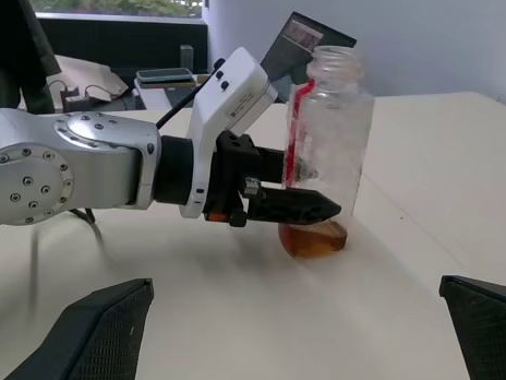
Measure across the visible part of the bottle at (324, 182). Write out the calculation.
Actual size ~ 16.3 cm
Endpoints: (318, 256), (336, 47)
Apparent size = sqrt((336 - 318)**2 + (256 - 47)**2) = 210 px
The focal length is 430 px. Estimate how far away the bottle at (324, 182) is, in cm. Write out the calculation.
Depth = focal length * actual size / apparent size = 430 * 16.3 / 210 = 33.4 cm
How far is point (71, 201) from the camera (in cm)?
29.2
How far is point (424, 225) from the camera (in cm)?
42.3
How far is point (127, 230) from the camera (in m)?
0.38
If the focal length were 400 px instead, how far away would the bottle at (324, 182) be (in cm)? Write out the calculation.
Depth = focal length * actual size / apparent size = 400 * 16.3 / 210 = 31.0 cm
